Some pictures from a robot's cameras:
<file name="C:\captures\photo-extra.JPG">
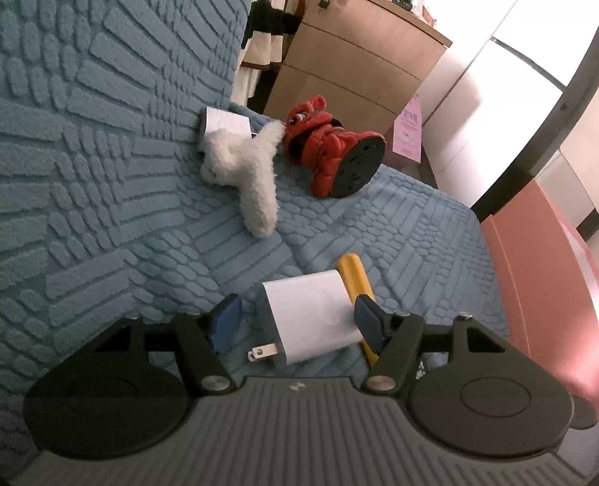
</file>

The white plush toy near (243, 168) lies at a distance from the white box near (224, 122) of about 6 centimetres.
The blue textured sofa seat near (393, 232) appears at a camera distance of 27 centimetres.
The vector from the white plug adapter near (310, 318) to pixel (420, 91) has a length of 134 centimetres.
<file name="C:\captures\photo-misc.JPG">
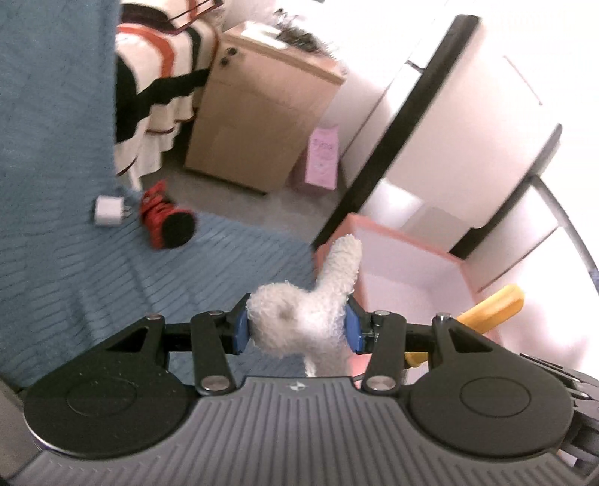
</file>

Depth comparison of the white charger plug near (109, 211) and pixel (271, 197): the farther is pixel (271, 197).
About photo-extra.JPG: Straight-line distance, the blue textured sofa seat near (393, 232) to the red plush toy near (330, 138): 12 centimetres.
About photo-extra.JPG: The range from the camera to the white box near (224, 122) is 22 centimetres.
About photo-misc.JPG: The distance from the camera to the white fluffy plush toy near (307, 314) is 13 centimetres.
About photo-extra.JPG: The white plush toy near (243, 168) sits 20 centimetres from the camera.
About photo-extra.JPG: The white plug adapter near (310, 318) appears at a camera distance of 16 centimetres.
